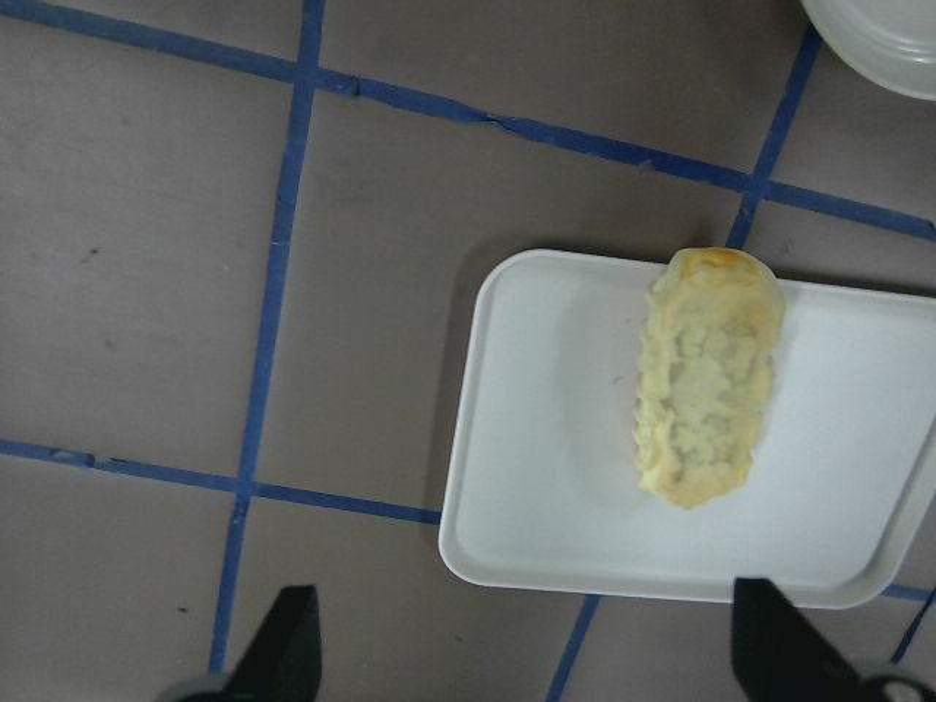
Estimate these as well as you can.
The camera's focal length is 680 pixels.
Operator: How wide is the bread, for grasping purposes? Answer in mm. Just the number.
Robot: 67
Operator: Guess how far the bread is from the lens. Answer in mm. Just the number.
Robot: 324
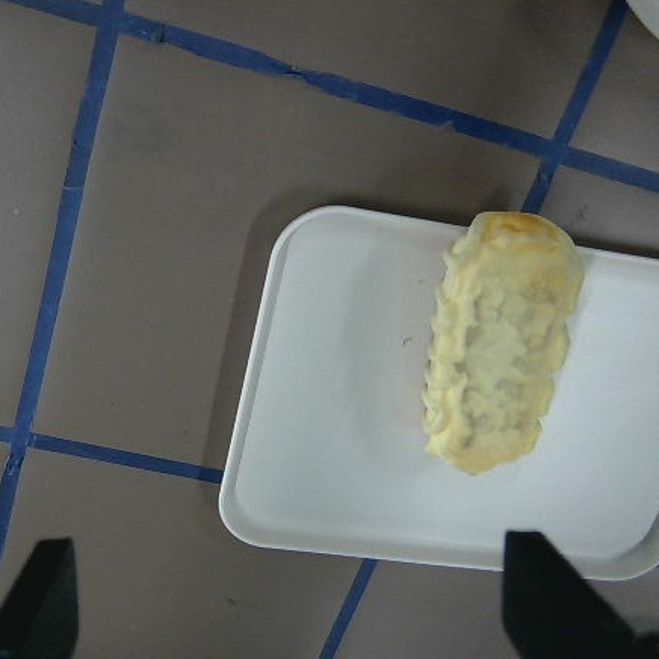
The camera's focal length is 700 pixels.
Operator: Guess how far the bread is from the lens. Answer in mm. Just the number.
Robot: 339
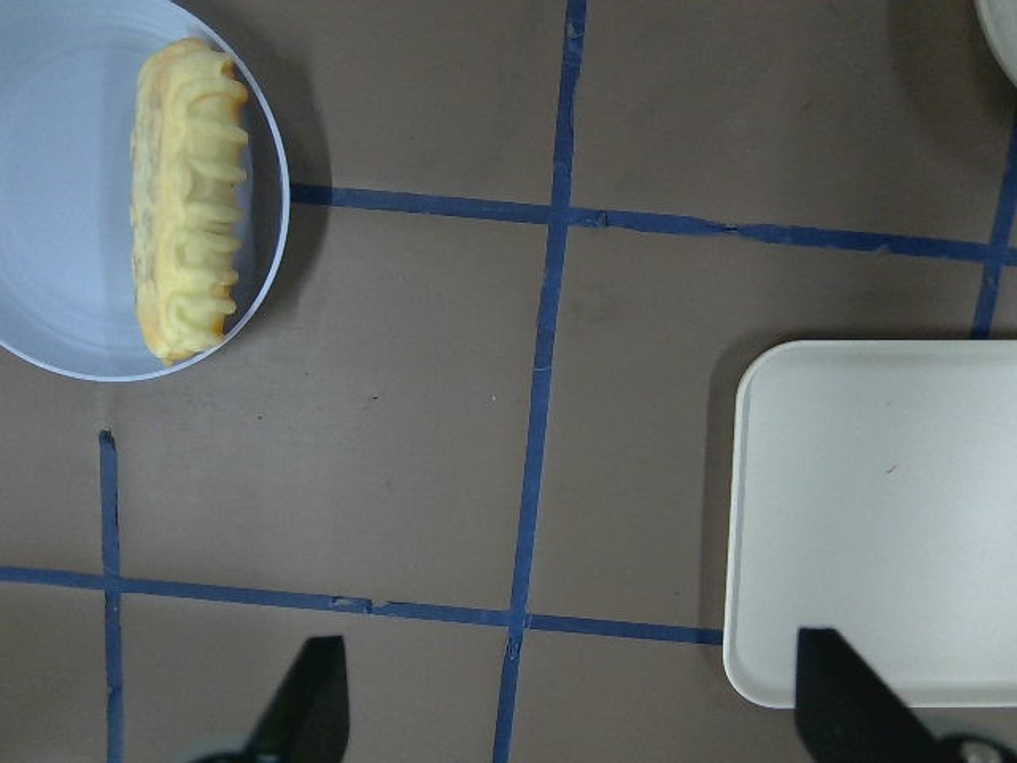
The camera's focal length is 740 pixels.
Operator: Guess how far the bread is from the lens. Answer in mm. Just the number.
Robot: 332
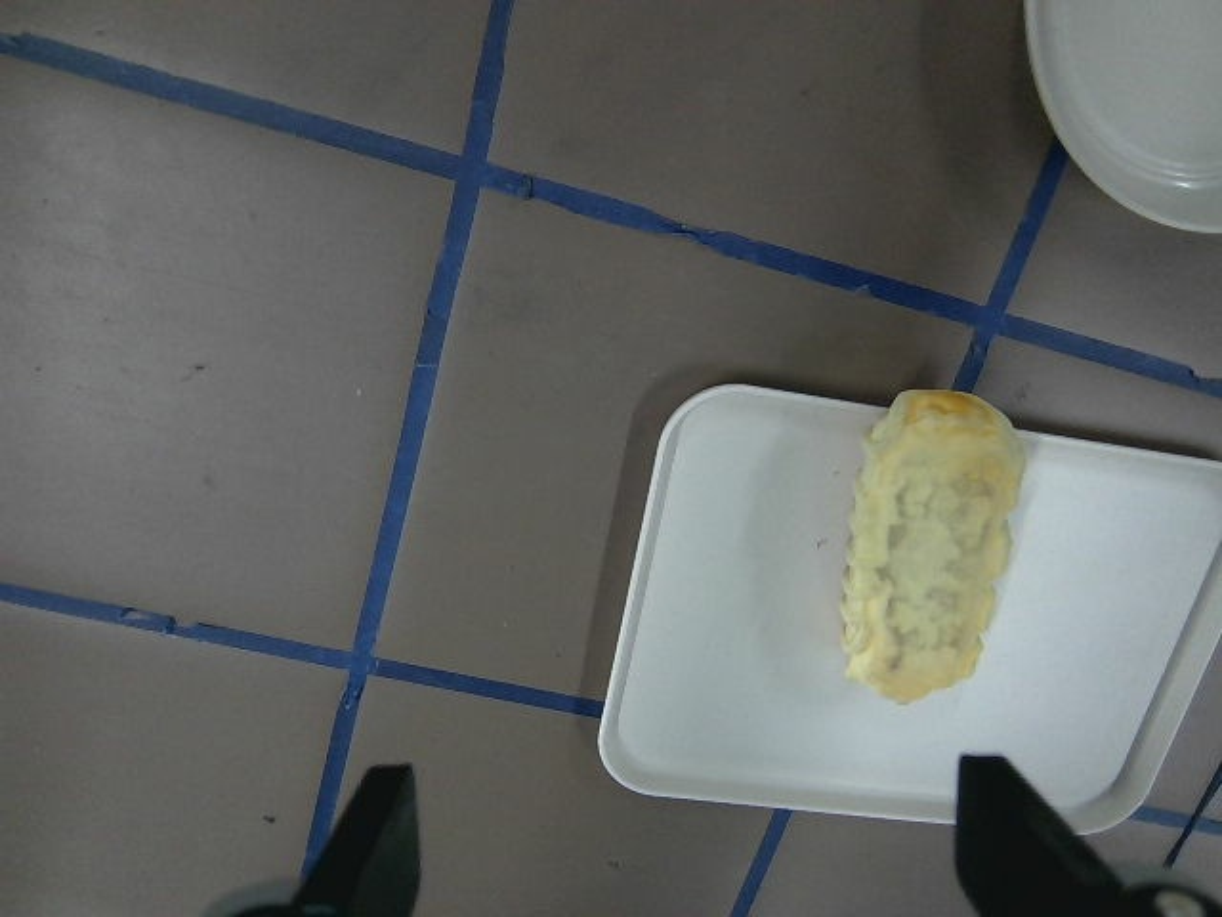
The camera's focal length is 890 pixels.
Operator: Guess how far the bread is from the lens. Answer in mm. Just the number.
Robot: 365
